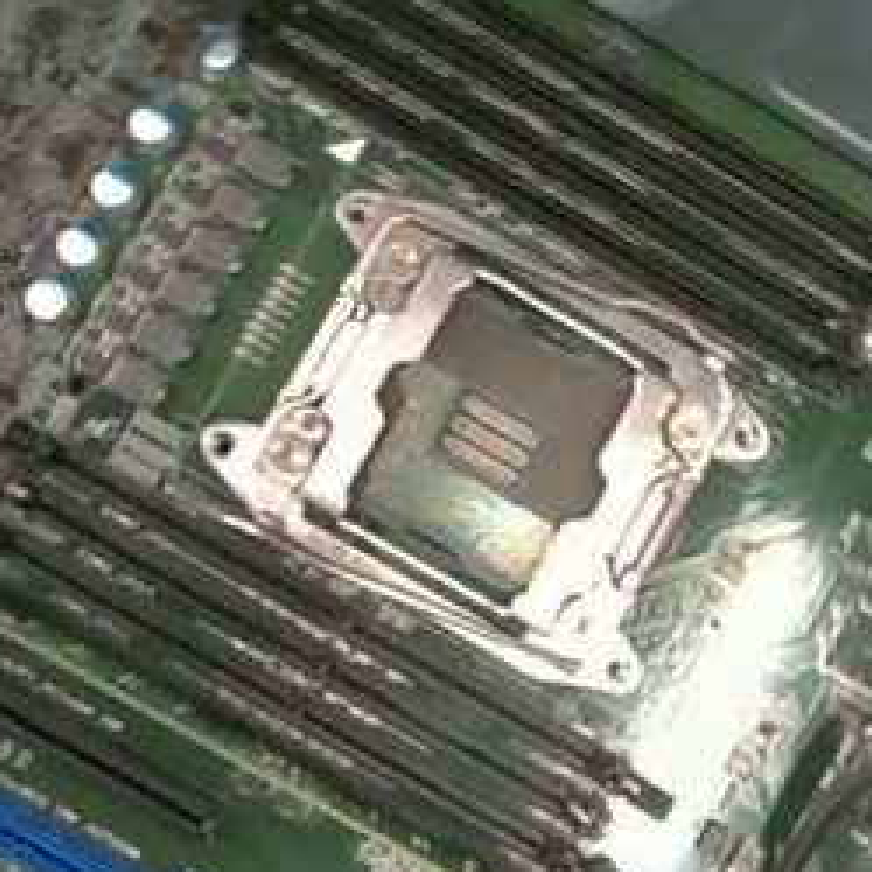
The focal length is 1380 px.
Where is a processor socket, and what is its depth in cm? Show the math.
Location: (499, 425)
Edges: (316, 339), (673, 534)
Span in the image = sqrt((673 - 316)^2 + (534 - 339)^2) = 407 px
Actual span ≈ 8.4 cm
Distance = focal length * actual span / span in the image = 1380 * 8.4 / 407 = 28.5 cm
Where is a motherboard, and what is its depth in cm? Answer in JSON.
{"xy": [327, 457], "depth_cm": 27.9}
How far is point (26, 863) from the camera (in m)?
0.274
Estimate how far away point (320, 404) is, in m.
0.284
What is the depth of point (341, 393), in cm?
28.1
